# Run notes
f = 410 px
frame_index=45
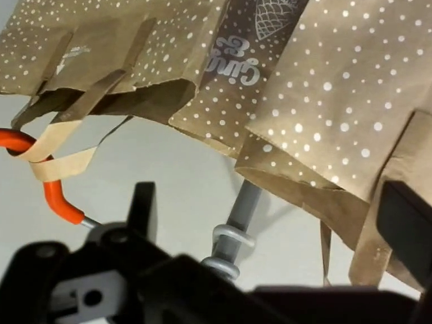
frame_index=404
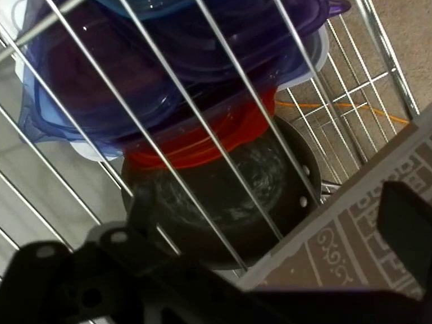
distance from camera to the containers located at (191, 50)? 30.0 centimetres
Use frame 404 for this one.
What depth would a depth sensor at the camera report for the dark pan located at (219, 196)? 60.9 centimetres
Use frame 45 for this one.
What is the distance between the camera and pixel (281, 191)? 28.8 centimetres
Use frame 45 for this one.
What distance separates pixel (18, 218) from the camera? 73.0 centimetres
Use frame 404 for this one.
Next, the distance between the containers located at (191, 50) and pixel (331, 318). 24.4 centimetres
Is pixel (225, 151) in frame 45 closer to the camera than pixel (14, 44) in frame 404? nope
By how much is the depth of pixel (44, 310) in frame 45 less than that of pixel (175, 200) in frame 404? 52.4 centimetres
